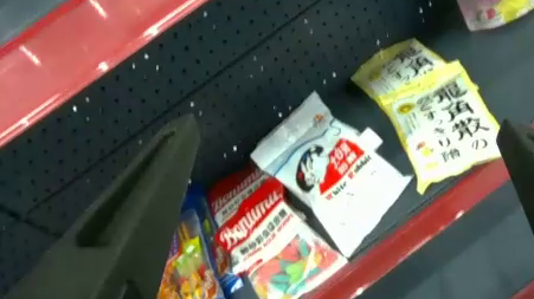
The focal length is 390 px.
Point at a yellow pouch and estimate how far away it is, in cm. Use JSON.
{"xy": [433, 111], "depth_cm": 56.7}
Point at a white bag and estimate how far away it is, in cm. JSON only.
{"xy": [335, 169], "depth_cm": 55.7}
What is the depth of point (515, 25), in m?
0.640
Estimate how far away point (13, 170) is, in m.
0.551
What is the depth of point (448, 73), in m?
0.604
